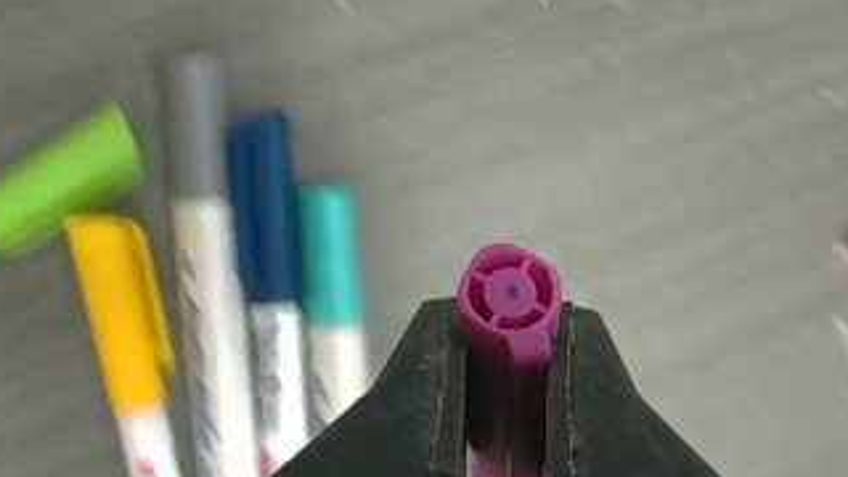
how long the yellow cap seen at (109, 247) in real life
4.1 cm.
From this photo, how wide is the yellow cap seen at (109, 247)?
1.4 cm.
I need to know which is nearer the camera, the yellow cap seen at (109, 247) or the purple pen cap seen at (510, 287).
The purple pen cap.
